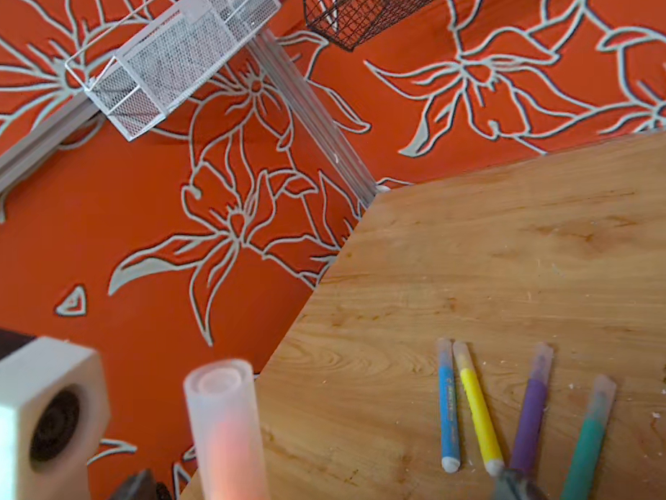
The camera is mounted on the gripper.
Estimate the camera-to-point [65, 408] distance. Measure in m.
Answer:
0.134
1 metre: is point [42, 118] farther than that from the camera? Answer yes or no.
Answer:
no
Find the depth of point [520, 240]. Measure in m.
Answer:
0.572
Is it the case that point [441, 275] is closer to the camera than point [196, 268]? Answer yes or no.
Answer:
yes
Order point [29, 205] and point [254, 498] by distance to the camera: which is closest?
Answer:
point [254, 498]
